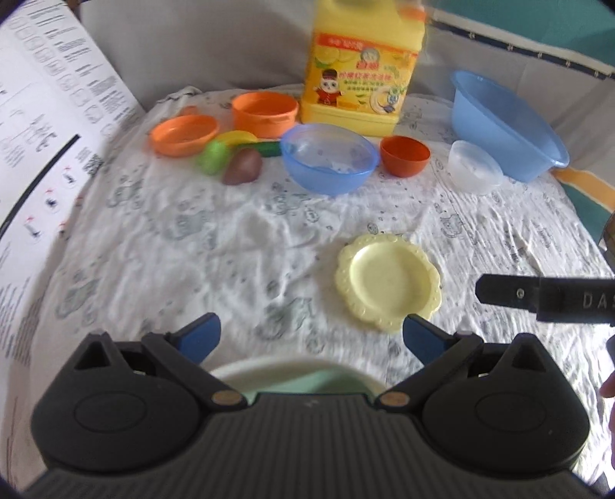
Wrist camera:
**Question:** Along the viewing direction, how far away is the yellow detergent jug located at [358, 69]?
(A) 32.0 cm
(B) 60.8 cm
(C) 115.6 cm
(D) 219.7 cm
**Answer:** A

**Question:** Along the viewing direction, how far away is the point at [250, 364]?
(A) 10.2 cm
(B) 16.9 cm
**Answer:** B

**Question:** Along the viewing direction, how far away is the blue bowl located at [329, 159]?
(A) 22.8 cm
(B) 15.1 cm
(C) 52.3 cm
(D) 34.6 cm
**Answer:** D

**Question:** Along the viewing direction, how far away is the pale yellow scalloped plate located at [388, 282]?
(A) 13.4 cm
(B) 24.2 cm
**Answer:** B

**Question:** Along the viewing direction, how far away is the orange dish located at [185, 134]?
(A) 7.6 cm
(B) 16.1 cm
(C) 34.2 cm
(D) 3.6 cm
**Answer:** C

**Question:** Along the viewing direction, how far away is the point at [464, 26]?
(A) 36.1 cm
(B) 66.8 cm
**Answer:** A

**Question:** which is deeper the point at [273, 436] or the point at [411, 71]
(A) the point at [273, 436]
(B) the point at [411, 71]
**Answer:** B

